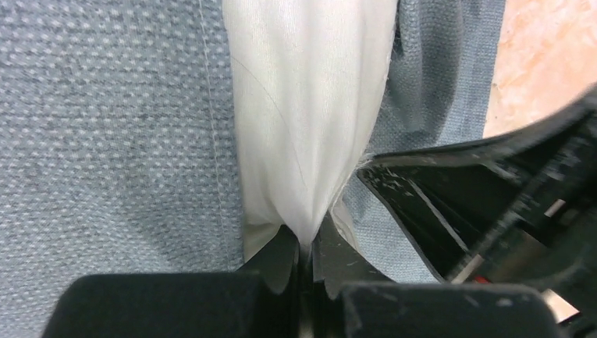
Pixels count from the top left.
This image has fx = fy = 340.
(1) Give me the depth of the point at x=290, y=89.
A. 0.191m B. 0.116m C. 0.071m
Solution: B.
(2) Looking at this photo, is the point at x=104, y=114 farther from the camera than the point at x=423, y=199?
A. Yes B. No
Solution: B.
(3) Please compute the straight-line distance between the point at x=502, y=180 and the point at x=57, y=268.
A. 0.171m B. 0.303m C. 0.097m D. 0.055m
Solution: A.
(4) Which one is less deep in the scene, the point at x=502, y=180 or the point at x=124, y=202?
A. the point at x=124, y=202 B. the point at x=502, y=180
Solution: A.
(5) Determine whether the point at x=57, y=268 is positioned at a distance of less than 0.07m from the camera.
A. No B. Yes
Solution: A.
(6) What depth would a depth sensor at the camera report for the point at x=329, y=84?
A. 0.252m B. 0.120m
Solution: B.
